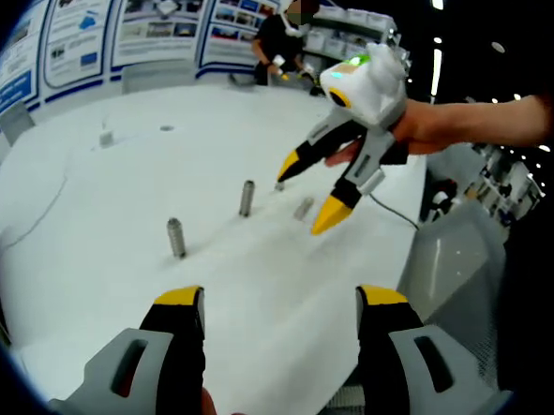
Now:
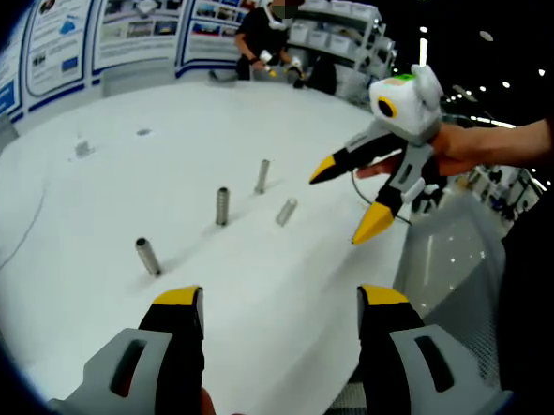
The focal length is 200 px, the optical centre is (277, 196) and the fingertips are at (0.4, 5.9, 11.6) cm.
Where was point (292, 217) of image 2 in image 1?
[307, 215]
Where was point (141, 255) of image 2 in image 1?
[170, 234]
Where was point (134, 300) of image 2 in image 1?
[155, 280]
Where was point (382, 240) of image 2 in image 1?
[390, 243]
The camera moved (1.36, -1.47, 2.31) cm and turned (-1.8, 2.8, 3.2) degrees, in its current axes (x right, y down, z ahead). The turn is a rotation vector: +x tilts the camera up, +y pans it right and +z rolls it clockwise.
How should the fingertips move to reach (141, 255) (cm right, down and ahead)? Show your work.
Same point in image 1: (170, 234)
Lens distortion: too large to triangulate
Estimated depth: about 14.8 cm
Right of the camera: about -12.6 cm
Down from the camera: about 5.5 cm
From the fingertips = (right, down, depth) - fingertips = (-12.6, 5.5, 14.8) - (0.4, 5.9, 11.6) = (-13.0, -0.4, 3.2) cm
Would closing now pinch that exact spot? no
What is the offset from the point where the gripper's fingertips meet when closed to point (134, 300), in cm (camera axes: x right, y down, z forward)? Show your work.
Same point in image 1: (155, 280)
Lens distortion: too large to triangulate
Estimated depth: about 14.7 cm
Right of the camera: about -14.9 cm
Down from the camera: about 10.9 cm
From the fingertips = (right, down, depth) - fingertips = (-14.9, 10.9, 14.7) - (0.4, 5.9, 11.6) = (-15.3, 5.0, 3.1) cm
Would closing now pinch that exact spot? no
